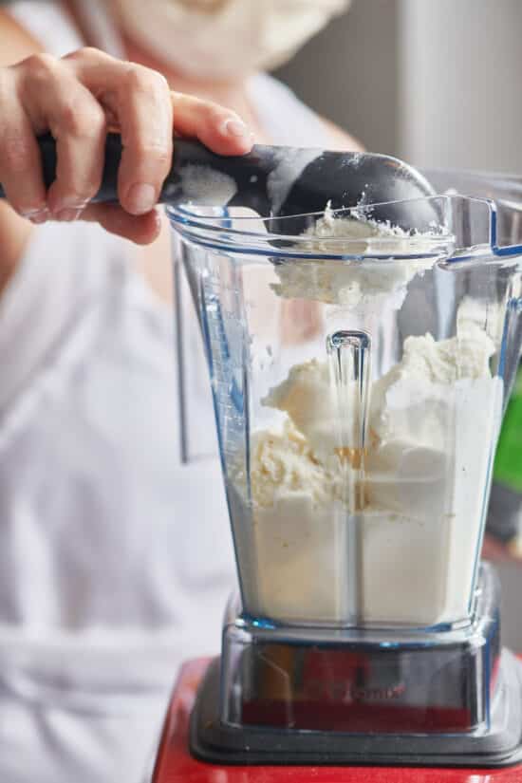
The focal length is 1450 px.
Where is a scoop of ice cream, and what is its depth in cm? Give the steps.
Location: (352, 270)
Edge pixels: (278, 274), (432, 242)
Size in the image = √((432 - 278)² + (274 - 242)²) = 157 px
Real size ≈ 6.4 cm
Distance = focal length × real size / size in the image = 1450 × 6.4 / 157 = 59.1 cm
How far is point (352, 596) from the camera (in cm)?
62.6
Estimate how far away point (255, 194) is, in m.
0.622
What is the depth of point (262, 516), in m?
0.626
